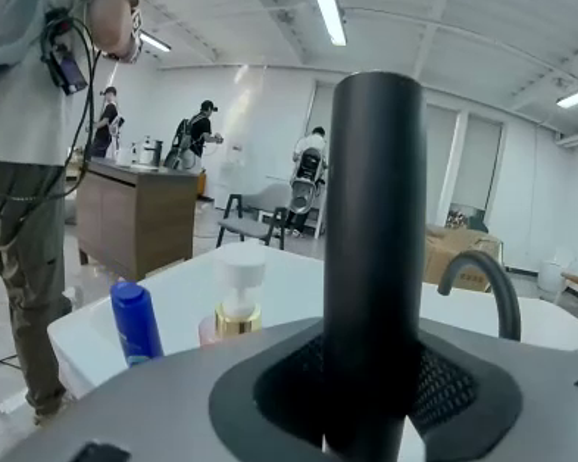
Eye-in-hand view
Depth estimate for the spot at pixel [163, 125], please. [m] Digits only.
4.646

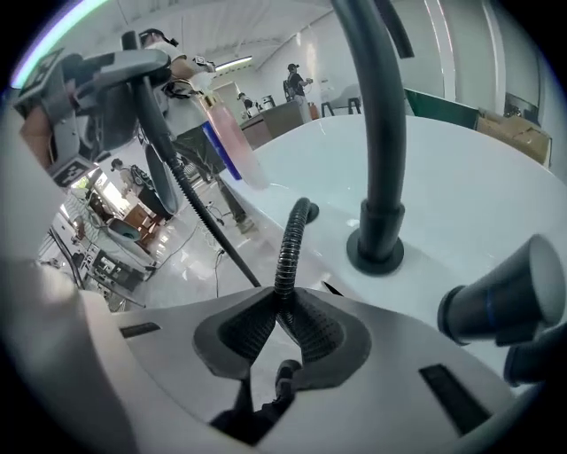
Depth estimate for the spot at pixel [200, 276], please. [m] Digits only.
1.049

